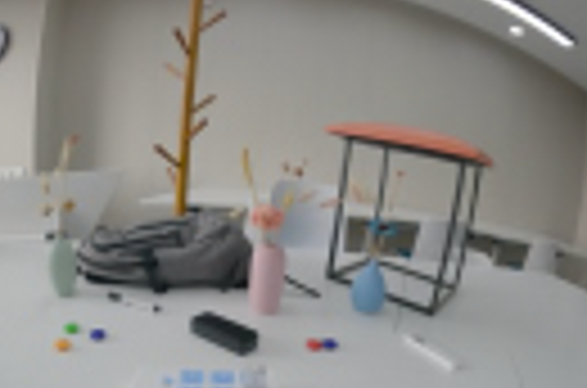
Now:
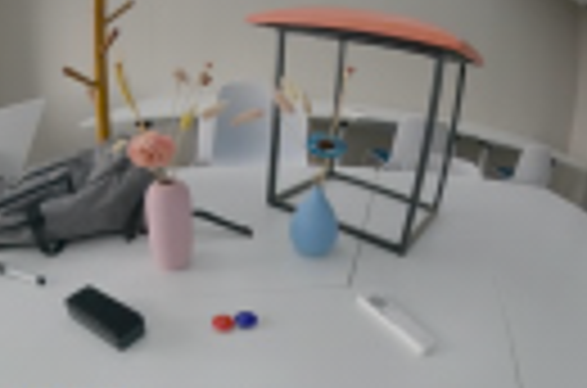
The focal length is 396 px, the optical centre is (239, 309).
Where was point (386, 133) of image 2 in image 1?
[409, 232]
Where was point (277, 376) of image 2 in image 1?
[357, 377]
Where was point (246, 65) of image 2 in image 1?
[288, 165]
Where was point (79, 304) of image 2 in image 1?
[202, 322]
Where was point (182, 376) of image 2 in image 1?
[291, 373]
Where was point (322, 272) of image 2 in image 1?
[376, 323]
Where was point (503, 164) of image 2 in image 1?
[513, 259]
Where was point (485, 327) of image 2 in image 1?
[497, 360]
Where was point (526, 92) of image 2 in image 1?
[536, 188]
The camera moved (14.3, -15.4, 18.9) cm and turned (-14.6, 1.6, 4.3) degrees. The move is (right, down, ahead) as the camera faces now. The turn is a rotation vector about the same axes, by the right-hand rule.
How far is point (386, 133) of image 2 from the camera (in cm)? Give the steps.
Same point in image 1: (409, 232)
Lens distortion: too large to triangulate
Depth: about 283.1 cm
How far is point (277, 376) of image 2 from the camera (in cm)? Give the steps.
Same point in image 1: (357, 377)
Lens distortion: small
Without the rotation = (357, 377) rotated by (14.6, -1.6, -4.3) degrees = (345, 267)
Parallax in y = 267 - 376 = -109 px
Pixels from centre = 267 - 309 = -42 px
Depth = (focal length * move down - pixels from centre * move ahead) / parallax = (396 * (-15.4) - (-42) * 18.9) / (-109) = (-6098.4 - (-793.8)) / (-109) = -5304.6 / (-109) = 48.7 cm
